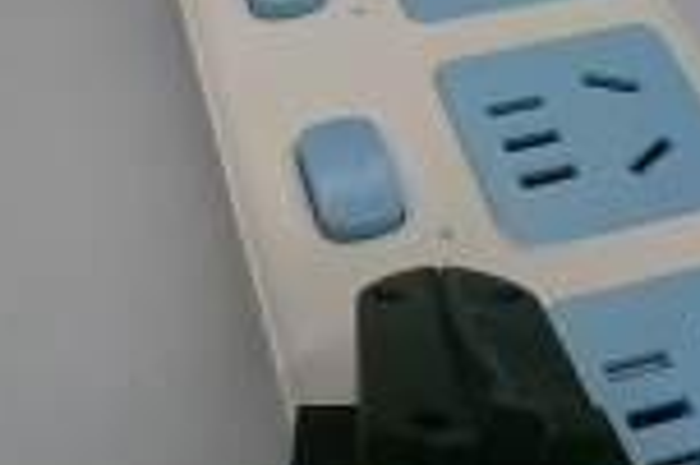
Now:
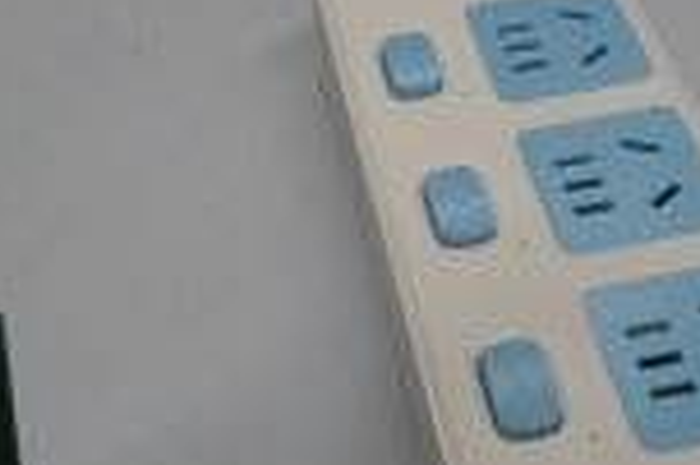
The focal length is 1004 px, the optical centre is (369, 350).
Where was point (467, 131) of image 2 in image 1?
[361, 64]
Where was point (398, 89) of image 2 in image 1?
[261, 5]
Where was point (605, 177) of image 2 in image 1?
[562, 129]
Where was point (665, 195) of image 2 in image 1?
[649, 155]
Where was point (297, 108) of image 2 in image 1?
[133, 35]
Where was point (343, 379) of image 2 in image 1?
[194, 427]
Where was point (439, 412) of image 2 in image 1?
out of view
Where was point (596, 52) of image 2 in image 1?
out of view
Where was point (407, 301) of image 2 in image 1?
[274, 327]
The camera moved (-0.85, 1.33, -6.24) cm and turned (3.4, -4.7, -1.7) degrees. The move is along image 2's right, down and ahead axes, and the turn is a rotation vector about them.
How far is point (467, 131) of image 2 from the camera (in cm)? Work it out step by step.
Same point in image 1: (361, 64)
Lens distortion: small
With the camera's turn undone = (361, 64) rotated by (-3.4, 4.7, 1.7) degrees = (451, 128)
Disparity in x = 451 − 467 = -16 px
Pixels from centre = 451 − 369 = 82 px
Depth = (focal length × move right − pixels from centre × move ahead) ÷ disparity = (1004 × (-0.85) − 82 × (-6.24)) ÷ (-16) = (-853.4 − (-511.68)) ÷ (-16) = -341.72 ÷ (-16) = 21.4 cm
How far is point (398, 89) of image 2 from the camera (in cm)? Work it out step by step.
Same point in image 1: (261, 5)
Lens distortion: small
With the camera's turn undone = (261, 5) rotated by (-3.4, 4.7, 1.7) degrees = (354, 70)
Disparity in x = 354 − 398 = -44 px
Pixels from centre = 354 − 369 = -15 px
Depth = (focal length × move right − pixels from centre × move ahead) ÷ disparity = (1004 × (-0.85) − (-15) × (-6.24)) ÷ (-44) = (-853.4 − 93.6) ÷ (-44) = -947 ÷ (-44) = 21.5 cm
